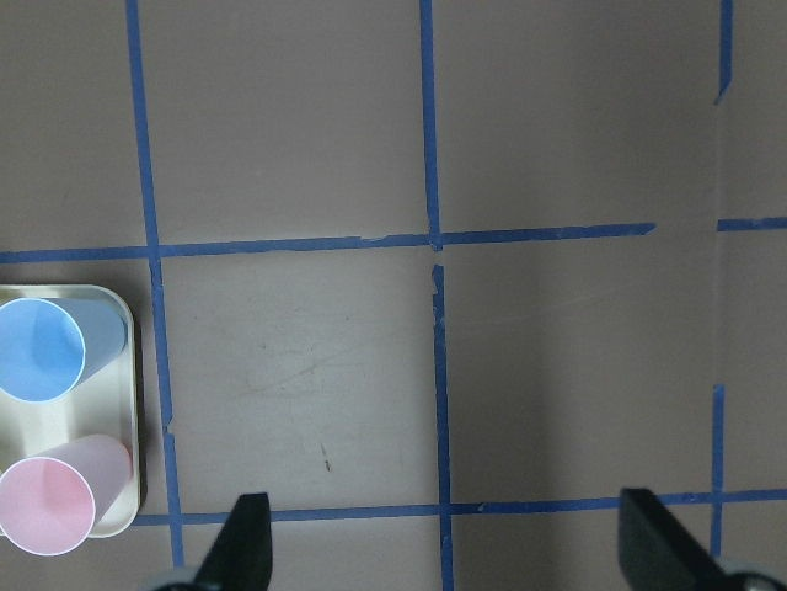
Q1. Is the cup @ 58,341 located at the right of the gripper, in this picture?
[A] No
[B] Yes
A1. A

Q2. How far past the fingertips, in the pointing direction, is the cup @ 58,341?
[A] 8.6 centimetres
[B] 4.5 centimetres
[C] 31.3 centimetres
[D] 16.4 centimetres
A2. C

